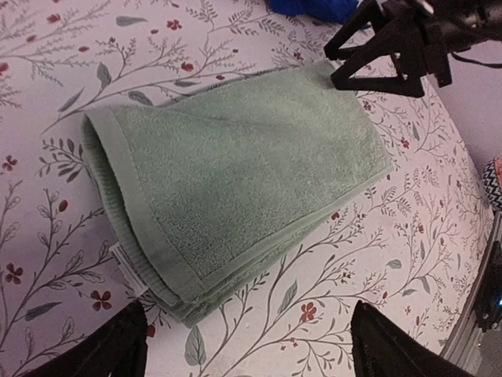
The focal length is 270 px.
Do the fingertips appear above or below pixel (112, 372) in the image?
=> Above.
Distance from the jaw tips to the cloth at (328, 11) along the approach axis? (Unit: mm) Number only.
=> 335
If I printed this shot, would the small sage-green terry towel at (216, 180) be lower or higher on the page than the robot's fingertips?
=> Higher.
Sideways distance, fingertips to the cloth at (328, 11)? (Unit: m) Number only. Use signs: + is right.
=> +0.114
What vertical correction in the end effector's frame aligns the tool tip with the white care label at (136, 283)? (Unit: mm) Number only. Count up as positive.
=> -24
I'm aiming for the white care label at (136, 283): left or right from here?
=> left
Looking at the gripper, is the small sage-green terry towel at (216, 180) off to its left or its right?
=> left
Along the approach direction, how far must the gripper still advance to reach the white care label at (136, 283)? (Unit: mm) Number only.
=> 38
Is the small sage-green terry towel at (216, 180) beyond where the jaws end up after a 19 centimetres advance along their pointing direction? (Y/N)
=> N.
